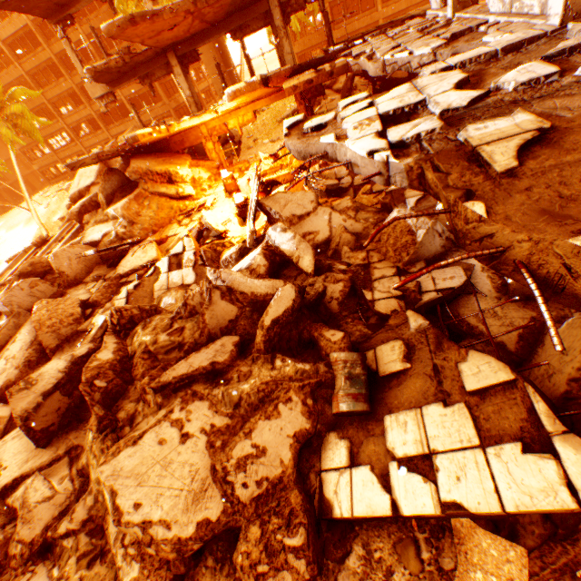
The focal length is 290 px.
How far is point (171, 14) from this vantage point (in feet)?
32.5

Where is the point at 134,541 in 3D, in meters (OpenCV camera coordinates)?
(-2.24, 3.61, 4.18)

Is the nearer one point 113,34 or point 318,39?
point 113,34

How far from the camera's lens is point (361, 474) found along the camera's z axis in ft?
12.2

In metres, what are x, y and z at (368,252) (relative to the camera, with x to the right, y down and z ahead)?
(1.79, -0.87, 6.68)

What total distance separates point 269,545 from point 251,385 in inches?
81.1

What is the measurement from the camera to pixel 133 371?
553 centimetres

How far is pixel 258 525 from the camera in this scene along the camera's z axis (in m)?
3.63

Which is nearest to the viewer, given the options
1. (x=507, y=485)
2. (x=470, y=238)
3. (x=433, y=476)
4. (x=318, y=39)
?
(x=470, y=238)

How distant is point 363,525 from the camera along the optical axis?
3.79m

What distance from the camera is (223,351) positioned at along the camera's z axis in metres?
5.40

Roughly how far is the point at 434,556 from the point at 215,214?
1035 cm

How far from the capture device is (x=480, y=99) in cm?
309

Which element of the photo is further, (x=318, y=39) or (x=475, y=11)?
(x=318, y=39)

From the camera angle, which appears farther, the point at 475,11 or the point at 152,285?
the point at 152,285

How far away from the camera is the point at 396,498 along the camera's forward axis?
129 inches

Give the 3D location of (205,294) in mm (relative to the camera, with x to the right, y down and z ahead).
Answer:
(-1737, 84, 5945)

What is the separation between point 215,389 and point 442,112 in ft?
16.2

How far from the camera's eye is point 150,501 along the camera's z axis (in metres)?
3.83

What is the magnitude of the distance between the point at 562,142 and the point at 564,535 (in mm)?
4276

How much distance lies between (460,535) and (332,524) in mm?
1619

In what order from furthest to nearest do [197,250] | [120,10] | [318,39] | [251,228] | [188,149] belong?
[318,39] > [120,10] > [188,149] > [197,250] > [251,228]

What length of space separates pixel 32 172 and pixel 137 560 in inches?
2839
